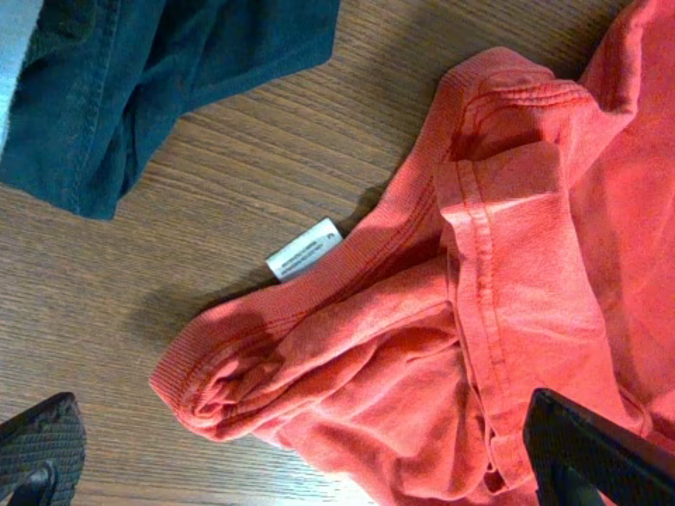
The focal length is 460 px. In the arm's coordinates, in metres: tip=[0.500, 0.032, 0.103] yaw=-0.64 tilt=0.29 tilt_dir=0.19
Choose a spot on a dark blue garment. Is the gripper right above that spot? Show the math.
Dark blue garment: at (161, 56)
Where the gripper would land: (258, 271)
Error right in the image ≈ -0.033 m
Error up in the image ≈ 0.081 m
Image right, in the arm's axes = (cos(yaw), sin(yaw)) = (cos(-0.64), sin(-0.64)) = (0.802, -0.597)
Image up, in the arm's axes = (-sin(yaw), cos(yaw)) = (0.597, 0.802)
Move = error right × image right + error up × image up = -0.033 × (0.802, -0.597) + 0.081 × (0.597, 0.802) = (0.022, 0.085) m
New position = tip + move = (0.500, 0.032) + (0.022, 0.085) = (0.522, 0.117) m
Length of the move = √(0.022² + 0.085²) = 0.088 m
Lined up (within 0.02 m)? 0.088 ≥ 0.02, so no
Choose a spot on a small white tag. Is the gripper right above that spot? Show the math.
Small white tag: at (304, 250)
Where the gripper would land: (258, 271)
Error right in the image ≈ 0.020 m
Error up in the image ≈ 0.009 m
Image right, in the arm's axes = (cos(yaw), sin(yaw)) = (cos(-0.64), sin(-0.64)) = (0.802, -0.597)
Image up, in the arm's axes = (-sin(yaw), cos(yaw)) = (0.597, 0.802)
Move = error right × image right + error up × image up = 0.020 × (0.802, -0.597) + 0.009 × (0.597, 0.802) = (0.021, -0.005) m
New position = tip + move = (0.500, 0.032) + (0.021, -0.005) = (0.521, 0.027) m
Length of the move = √(0.021² + (-0.005)²) = 0.022 m
Lined up (within 0.02 m)? 0.022 ≥ 0.02, so no
